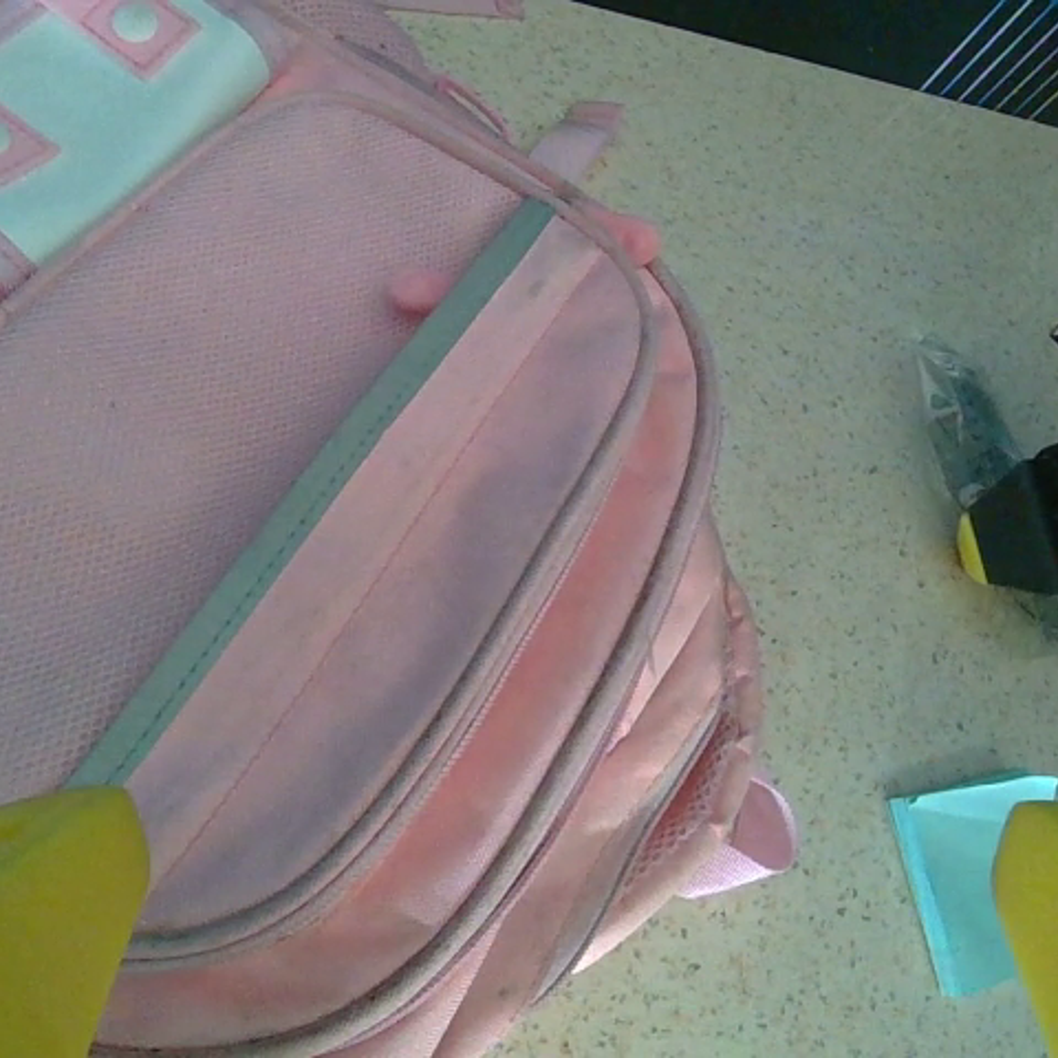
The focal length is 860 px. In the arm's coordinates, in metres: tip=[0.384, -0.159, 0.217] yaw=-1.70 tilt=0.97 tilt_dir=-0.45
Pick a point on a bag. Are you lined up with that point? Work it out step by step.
Bag: at (283, 441)
Going straight down, the gripper lands at: (372, 877)
Offset right in the image ≈ -0.030 m
Offset up in the image ≈ 0.096 m
Image right, in the arm's axes = (cos(yaw), sin(yaw)) = (cos(-1.70), sin(-1.70)) = (-0.129, -0.992)
Image up, in the arm's axes = (-sin(yaw), cos(yaw)) = (0.992, -0.129)
Move = offset right × image right + offset up × image up = -0.030 × (-0.129, -0.992) + 0.096 × (0.992, -0.129) = (0.099, 0.017) m
New position = tip + move = (0.384, -0.159) + (0.099, 0.017) = (0.483, -0.142) m
Distance to move = √(0.099² + 0.017²) = 0.100 m
Lined up (within 0.02 m)? 0.100 ≥ 0.02, so no
